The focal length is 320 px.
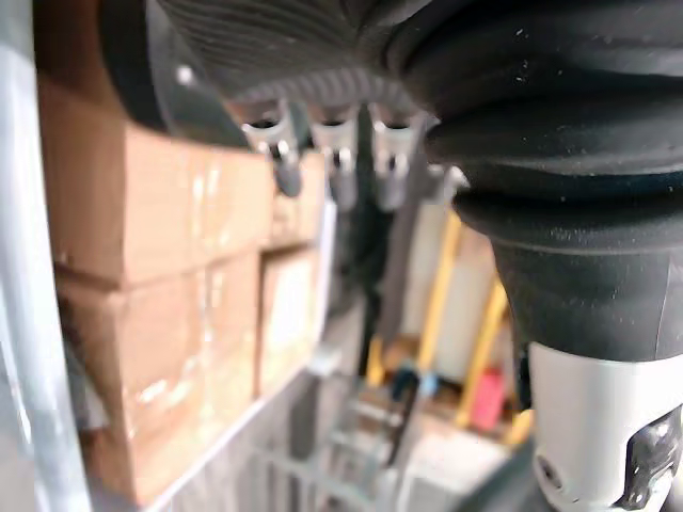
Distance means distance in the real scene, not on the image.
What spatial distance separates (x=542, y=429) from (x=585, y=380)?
18mm

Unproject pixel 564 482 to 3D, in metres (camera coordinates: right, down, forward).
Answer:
(0.045, 0.046, 0.068)

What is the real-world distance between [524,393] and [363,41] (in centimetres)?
8.4

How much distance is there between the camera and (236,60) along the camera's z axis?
8.2 cm

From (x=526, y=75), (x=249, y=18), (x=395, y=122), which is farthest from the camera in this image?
(x=395, y=122)

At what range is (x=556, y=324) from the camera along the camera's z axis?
0.205 ft

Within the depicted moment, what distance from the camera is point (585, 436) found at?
0.06 metres

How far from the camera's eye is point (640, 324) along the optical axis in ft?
0.18

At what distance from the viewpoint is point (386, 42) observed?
0.06 metres

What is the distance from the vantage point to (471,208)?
66 mm

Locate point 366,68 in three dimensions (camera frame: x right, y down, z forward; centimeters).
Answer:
(0.4, -4.8, 7.8)

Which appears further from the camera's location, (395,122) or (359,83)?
(395,122)

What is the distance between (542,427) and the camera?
0.07 m

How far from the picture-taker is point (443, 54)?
57 millimetres

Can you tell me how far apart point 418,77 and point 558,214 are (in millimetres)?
37

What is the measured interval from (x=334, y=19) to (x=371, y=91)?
1.31 inches

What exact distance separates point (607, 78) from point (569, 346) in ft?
0.15

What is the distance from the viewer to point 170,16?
73 millimetres

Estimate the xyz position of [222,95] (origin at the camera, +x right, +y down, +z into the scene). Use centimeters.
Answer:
(-3.9, -5.2, 9.8)

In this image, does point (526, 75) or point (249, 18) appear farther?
point (249, 18)

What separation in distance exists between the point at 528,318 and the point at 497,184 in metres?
0.03

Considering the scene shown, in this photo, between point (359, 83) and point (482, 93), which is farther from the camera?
point (359, 83)

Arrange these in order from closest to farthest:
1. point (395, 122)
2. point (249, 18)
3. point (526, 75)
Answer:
point (526, 75), point (249, 18), point (395, 122)
